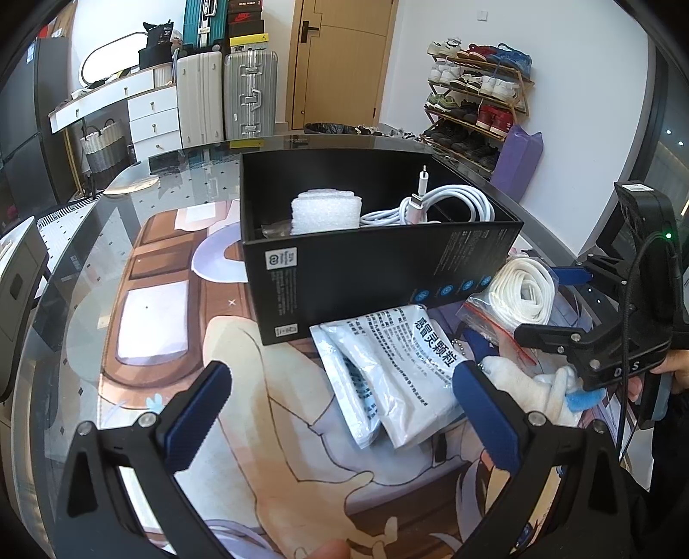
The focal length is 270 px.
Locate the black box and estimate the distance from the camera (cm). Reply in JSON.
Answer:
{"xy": [379, 267], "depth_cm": 13.1}

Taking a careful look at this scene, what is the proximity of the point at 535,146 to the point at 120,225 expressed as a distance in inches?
65.08

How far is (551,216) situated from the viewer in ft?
3.779

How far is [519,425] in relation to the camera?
60 mm

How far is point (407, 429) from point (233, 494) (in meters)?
0.088

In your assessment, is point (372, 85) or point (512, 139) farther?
point (372, 85)

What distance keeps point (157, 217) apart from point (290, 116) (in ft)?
7.348

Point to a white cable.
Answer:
[448,207]

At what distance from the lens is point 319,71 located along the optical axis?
1710mm

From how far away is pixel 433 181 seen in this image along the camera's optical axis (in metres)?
0.225

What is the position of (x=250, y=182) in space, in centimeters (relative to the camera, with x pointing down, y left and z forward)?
(-8.0, 7.2, 18.6)

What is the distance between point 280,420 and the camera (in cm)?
11.9

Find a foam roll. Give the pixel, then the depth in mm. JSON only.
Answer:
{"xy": [325, 211], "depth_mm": 134}

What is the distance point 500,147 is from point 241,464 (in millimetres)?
1763

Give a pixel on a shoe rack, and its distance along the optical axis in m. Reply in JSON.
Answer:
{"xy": [474, 99], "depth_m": 1.214}

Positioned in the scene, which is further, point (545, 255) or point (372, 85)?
point (372, 85)

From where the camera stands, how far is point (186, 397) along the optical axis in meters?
0.077

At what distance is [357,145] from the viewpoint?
0.510 m

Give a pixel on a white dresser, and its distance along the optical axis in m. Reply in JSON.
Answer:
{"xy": [151, 116], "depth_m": 1.078}

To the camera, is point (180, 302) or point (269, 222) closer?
point (180, 302)

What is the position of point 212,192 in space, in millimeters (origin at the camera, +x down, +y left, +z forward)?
(-113, 158, 278)

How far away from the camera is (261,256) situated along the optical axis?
10.1 cm
